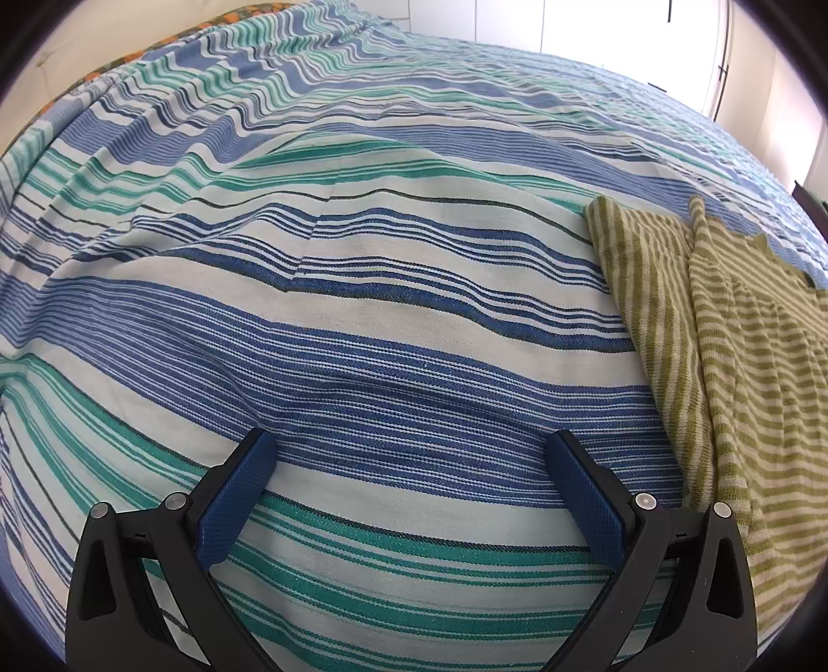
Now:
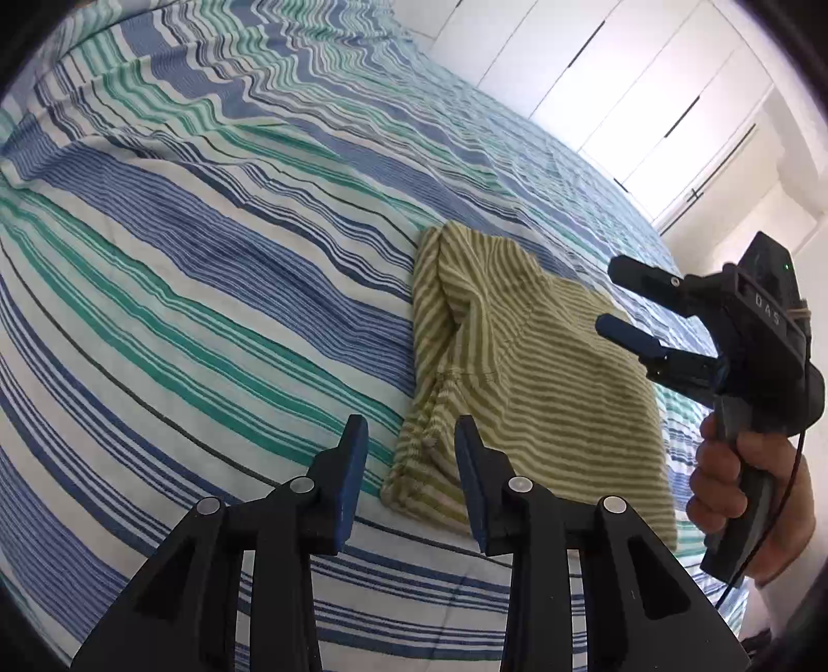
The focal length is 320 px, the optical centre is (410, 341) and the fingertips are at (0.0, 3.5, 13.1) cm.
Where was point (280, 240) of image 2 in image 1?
[384, 330]
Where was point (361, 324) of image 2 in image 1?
[573, 426]
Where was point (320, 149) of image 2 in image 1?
[370, 142]
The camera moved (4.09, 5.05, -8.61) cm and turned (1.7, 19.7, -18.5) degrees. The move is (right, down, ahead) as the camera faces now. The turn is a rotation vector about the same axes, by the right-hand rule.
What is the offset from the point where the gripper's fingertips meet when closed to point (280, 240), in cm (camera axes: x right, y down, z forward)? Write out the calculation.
Same point in image 1: (384, 330)
Lens distortion: too large to triangulate
Estimated depth ≈ 18.5 cm
Right of the camera ≈ -8.3 cm
Down from the camera ≈ -6.4 cm
From the fingertips = (right, down, depth) − fingertips = (-8.3, -6.4, 18.5) − (0.0, 3.5, 13.1) = (-8.3, -9.9, 5.4) cm
Would closing now pinch that exact spot? no
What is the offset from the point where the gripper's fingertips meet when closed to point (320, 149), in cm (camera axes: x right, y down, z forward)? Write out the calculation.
Same point in image 1: (370, 142)
Lens distortion: too large to triangulate
Estimated depth ≈ 23.8 cm
Right of the camera ≈ -8.0 cm
Down from the camera ≈ -17.0 cm
From the fingertips = (right, down, depth) − fingertips = (-8.0, -17.0, 23.8) − (0.0, 3.5, 13.1) = (-8.0, -20.5, 10.7) cm
Would closing now pinch that exact spot? no
